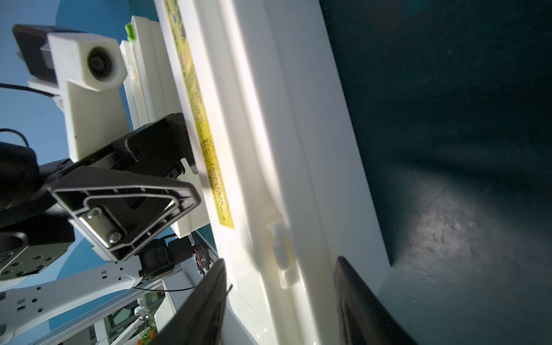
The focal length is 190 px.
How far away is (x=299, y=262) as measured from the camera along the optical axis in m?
0.087

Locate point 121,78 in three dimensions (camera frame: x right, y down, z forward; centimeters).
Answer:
(-11.1, -5.8, 13.9)

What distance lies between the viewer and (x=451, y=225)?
4.28 inches

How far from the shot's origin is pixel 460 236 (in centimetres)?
10.7

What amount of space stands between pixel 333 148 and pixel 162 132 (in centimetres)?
16.1

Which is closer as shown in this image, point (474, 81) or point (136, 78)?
point (474, 81)

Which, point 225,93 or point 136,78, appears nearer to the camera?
point 225,93

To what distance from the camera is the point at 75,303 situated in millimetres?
403

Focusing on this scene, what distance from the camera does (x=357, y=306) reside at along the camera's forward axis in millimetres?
67

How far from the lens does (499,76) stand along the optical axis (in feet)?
0.286

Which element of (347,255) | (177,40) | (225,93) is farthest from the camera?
(177,40)

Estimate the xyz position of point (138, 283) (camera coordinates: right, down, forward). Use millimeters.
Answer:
(-341, 276, 480)

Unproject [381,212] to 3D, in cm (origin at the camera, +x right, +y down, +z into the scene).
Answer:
(7.5, 3.2, 13.7)

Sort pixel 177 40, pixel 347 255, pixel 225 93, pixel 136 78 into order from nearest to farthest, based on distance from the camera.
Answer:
pixel 225 93
pixel 347 255
pixel 177 40
pixel 136 78

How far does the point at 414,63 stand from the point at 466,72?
0.077ft

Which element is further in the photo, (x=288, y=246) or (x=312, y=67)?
(x=312, y=67)

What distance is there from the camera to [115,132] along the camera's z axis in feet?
0.543

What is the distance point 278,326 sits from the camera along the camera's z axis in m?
0.091

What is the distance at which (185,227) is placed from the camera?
33.2 centimetres

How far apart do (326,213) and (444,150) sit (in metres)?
0.072

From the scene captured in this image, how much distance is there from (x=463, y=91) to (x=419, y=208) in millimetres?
64

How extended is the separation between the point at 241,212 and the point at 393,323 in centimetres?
6.7

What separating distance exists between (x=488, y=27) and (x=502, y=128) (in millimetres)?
43
